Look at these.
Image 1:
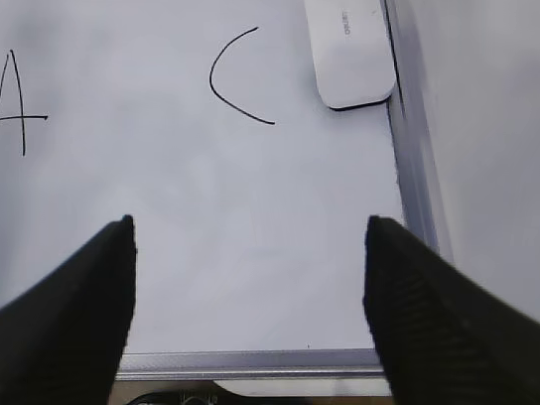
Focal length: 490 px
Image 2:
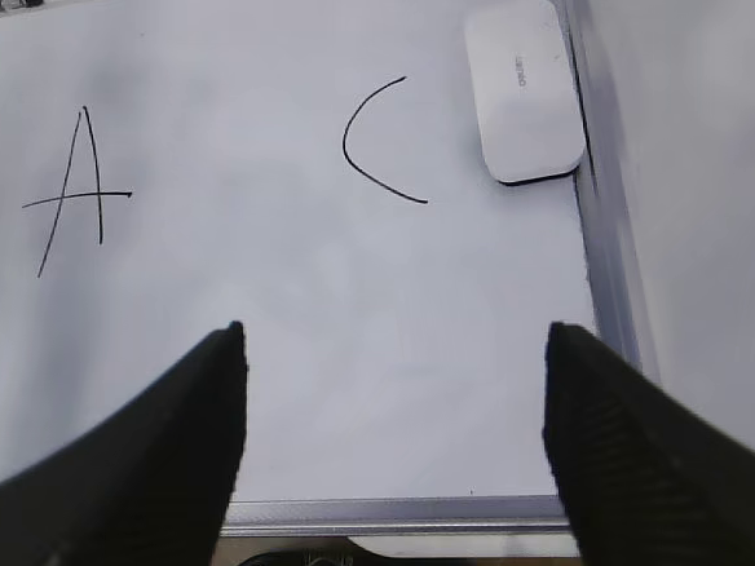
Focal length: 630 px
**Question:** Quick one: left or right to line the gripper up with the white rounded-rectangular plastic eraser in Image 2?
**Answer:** Right

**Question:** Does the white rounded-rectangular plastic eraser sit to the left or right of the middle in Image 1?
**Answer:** Right

